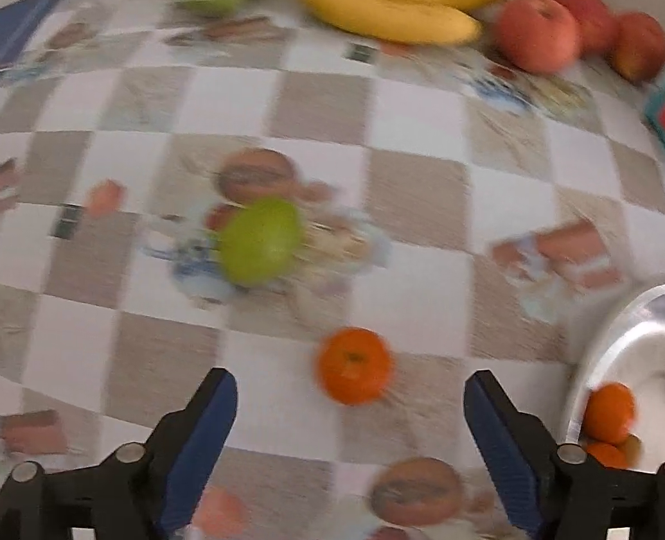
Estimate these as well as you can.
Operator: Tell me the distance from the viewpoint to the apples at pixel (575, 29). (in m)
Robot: About 0.232 m.
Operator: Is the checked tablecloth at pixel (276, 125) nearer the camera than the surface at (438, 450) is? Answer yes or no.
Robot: No.
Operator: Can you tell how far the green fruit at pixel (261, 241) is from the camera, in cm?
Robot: The green fruit at pixel (261, 241) sits about 18.9 cm away.
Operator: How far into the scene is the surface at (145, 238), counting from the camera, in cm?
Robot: The surface at (145, 238) sits about 22.2 cm away.
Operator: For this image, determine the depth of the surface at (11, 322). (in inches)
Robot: About 7.9 in from the camera.
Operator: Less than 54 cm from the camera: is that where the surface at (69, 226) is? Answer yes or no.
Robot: Yes.
